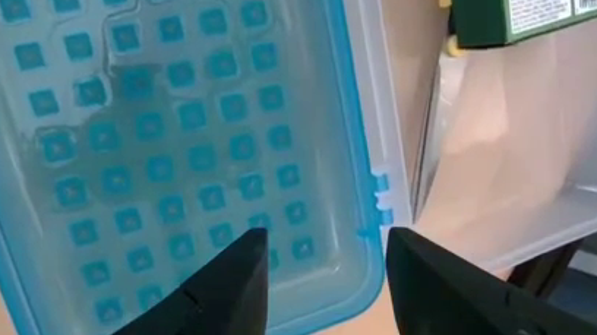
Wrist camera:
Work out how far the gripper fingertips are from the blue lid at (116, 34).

~123mm

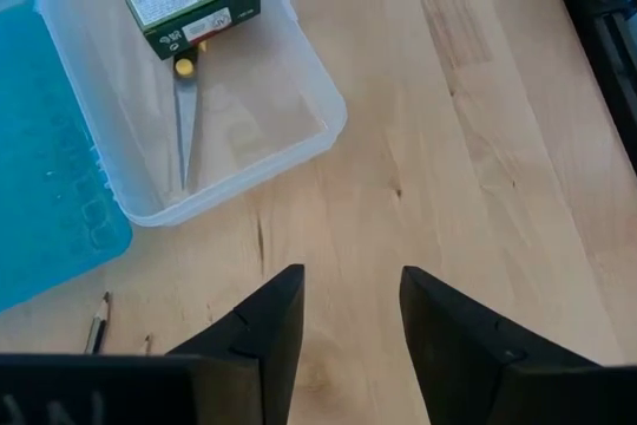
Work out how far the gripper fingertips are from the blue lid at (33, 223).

~217mm

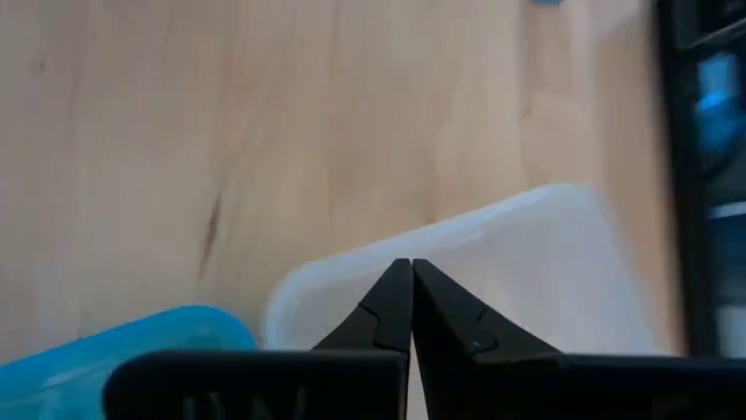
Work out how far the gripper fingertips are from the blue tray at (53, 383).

~121mm

